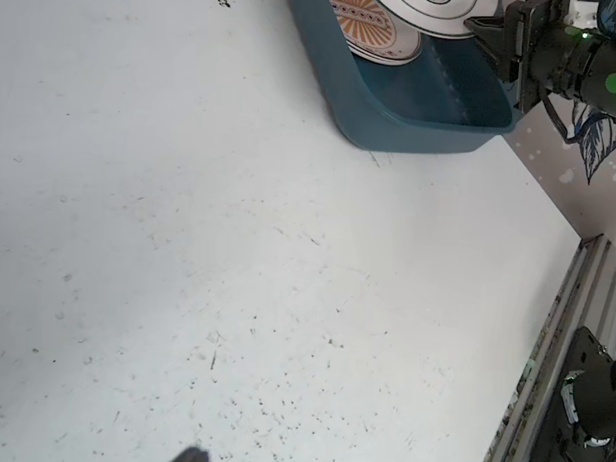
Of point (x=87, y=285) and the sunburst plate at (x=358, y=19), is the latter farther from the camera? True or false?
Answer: True.
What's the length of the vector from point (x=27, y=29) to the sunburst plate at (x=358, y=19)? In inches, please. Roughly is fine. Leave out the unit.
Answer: 13
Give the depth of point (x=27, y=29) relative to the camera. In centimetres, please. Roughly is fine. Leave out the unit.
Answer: 39
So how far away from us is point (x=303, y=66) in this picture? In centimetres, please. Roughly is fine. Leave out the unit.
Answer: 50
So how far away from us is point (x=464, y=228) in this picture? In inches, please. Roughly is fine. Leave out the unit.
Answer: 20
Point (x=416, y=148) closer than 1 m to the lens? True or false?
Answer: True.
